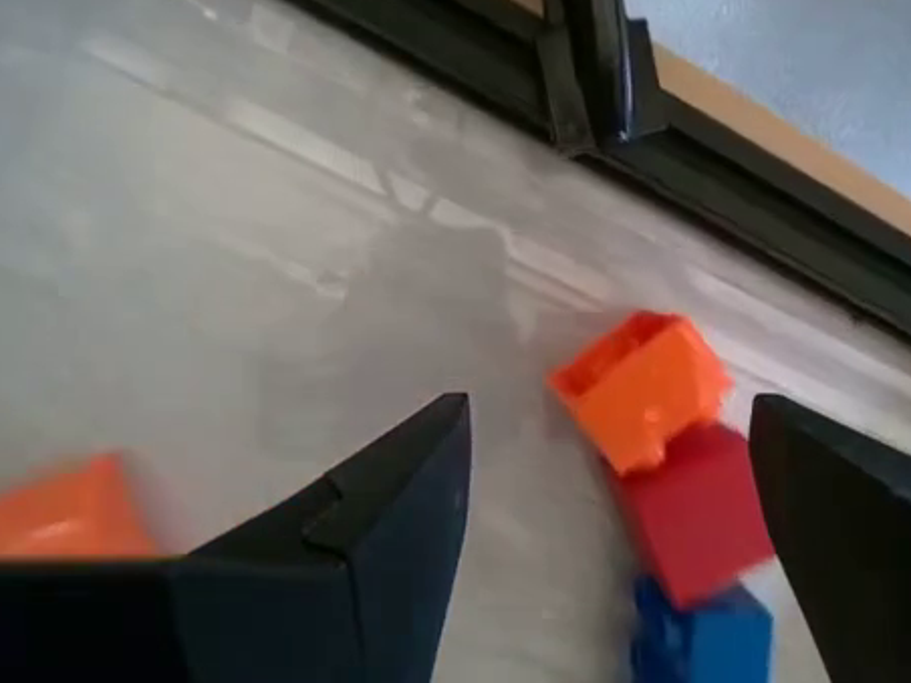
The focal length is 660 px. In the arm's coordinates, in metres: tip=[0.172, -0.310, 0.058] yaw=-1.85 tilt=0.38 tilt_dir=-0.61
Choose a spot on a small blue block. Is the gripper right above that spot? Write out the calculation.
Small blue block: pixel (700, 645)
Where the gripper would land: (574, 407)
Gap right in the image ≈ 0.029 m
Gap up in the image ≈ -0.053 m
Image right, in the arm's axes = (cos(yaw), sin(yaw)) = (cos(-1.85), sin(-1.85)) = (-0.276, -0.961)
Image up, in the arm's axes = (-sin(yaw), cos(yaw)) = (0.961, -0.276)
Move = gap right × image right + gap up × image up = 0.029 × (-0.276, -0.961) + (-0.053) × (0.961, -0.276) = (-0.059, -0.013) m
Goal = tip + move = (0.172, -0.310) + (-0.059, -0.013) = (0.113, -0.323) m
Length of the move = √((-0.059)² + (-0.013)²) = 0.060 m
Lined up (within 0.02 m)? 0.060 ≥ 0.02, so no
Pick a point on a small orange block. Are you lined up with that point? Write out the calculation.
Small orange block: pixel (643, 383)
Where the gripper would land: (574, 407)
Gap right in the image ≈ 0.014 m
Gap up in the image ≈ 0.005 m
Image right, in the arm's axes = (cos(yaw), sin(yaw)) = (cos(-1.85), sin(-1.85)) = (-0.276, -0.961)
Image up, in the arm's axes = (-sin(yaw), cos(yaw)) = (0.961, -0.276)
Move = gap right × image right + gap up × image up = 0.014 × (-0.276, -0.961) + 0.005 × (0.961, -0.276) = (0.001, -0.015) m
Goal = tip + move = (0.172, -0.310) + (0.001, -0.015) = (0.173, -0.325) m
Length of the move = √(0.001² + (-0.015)²) = 0.015 m
Lined up (within 0.02 m)? 0.015 < 0.02, so yes
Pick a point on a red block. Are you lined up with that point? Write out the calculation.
Red block: pixel (692, 508)
Where the gripper would land: (574, 407)
Gap right in the image ≈ 0.026 m
Gap up in the image ≈ -0.023 m
Image right, in the arm's axes = (cos(yaw), sin(yaw)) = (cos(-1.85), sin(-1.85)) = (-0.276, -0.961)
Image up, in the arm's axes = (-sin(yaw), cos(yaw)) = (0.961, -0.276)
Move = gap right × image right + gap up × image up = 0.026 × (-0.276, -0.961) + (-0.023) × (0.961, -0.276) = (-0.029, -0.019) m
Goal = tip + move = (0.172, -0.310) + (-0.029, -0.019) = (0.143, -0.329) m
Length of the move = √((-0.029)² + (-0.019)²) = 0.035 m
Lined up (within 0.02 m)? 0.035 ≥ 0.02, so no
